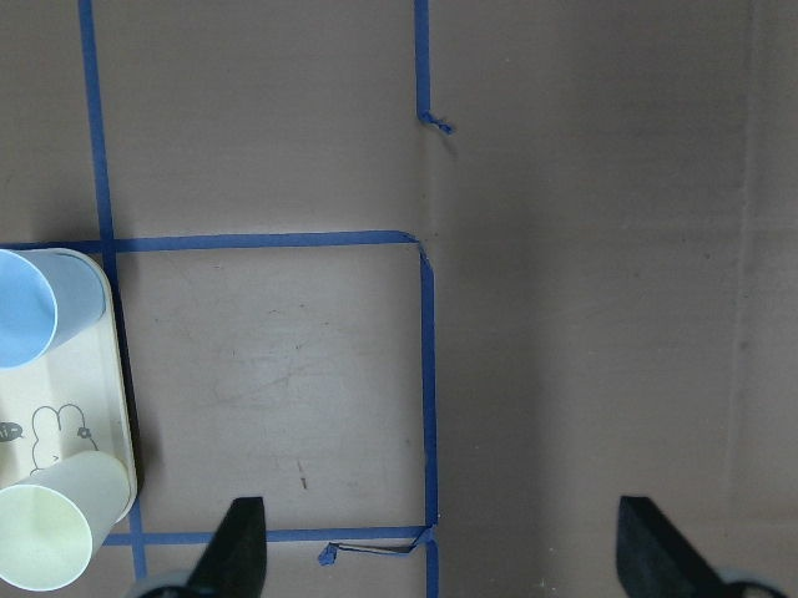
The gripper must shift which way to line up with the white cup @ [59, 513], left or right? left
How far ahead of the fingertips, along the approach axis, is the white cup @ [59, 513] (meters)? 0.289
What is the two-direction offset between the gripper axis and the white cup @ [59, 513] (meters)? left by 0.292, down by 0.149
